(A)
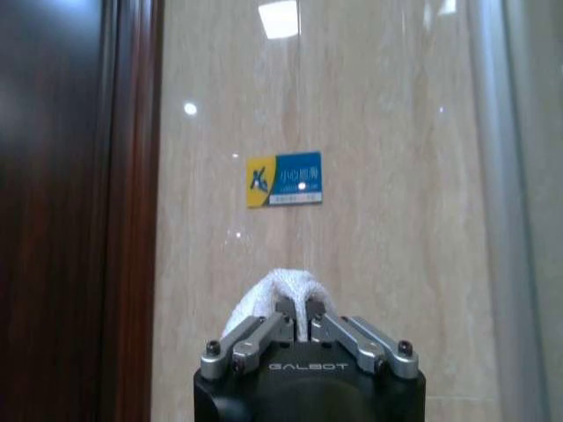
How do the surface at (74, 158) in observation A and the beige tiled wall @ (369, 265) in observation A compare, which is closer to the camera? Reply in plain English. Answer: The beige tiled wall @ (369, 265) in observation A is in front.
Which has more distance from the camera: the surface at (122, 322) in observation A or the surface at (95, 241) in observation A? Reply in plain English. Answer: It would be the surface at (95, 241) in observation A.
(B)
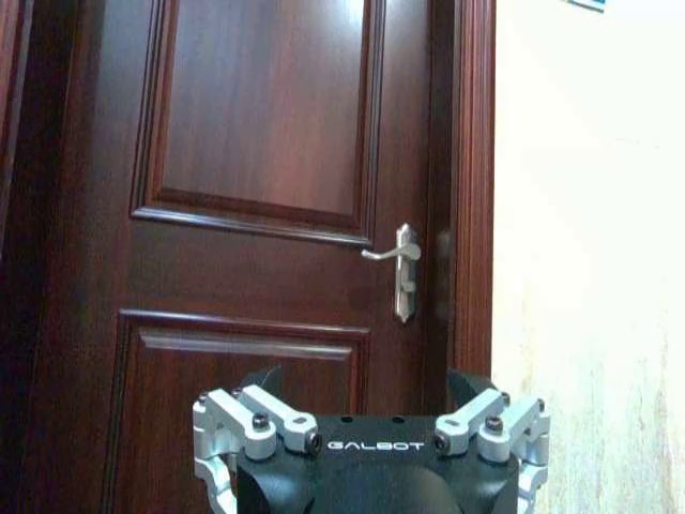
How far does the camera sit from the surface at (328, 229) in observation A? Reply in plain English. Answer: Estimated at 17.5 in.
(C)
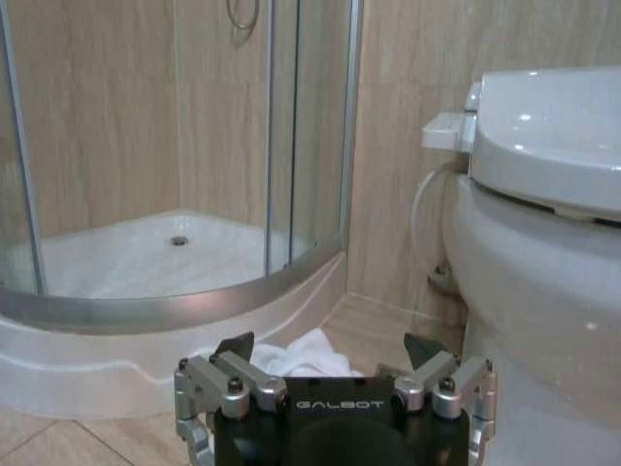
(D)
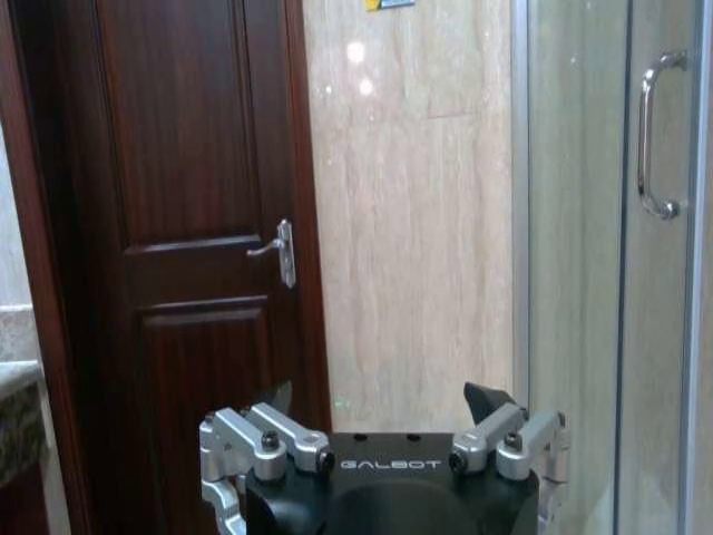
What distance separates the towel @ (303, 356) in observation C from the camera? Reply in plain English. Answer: The camera is 21.7 in from the towel @ (303, 356) in observation C.
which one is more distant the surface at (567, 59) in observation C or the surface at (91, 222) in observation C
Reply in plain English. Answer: the surface at (91, 222) in observation C
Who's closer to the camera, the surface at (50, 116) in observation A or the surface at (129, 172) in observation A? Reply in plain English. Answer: That would be the surface at (129, 172) in observation A.
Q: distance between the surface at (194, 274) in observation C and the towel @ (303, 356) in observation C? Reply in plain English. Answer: About 24.7 in apart.
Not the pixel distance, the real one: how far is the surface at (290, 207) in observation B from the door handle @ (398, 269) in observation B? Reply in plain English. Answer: Close to 9.2 in.
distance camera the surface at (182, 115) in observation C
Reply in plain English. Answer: The camera is 56.7 in from the surface at (182, 115) in observation C.
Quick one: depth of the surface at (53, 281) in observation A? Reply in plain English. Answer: About 24.4 in from the camera.
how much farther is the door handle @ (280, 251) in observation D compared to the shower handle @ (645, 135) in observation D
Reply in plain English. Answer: It's 22.9 in deeper.
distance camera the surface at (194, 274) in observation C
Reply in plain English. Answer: I'd estimate 41.1 in.
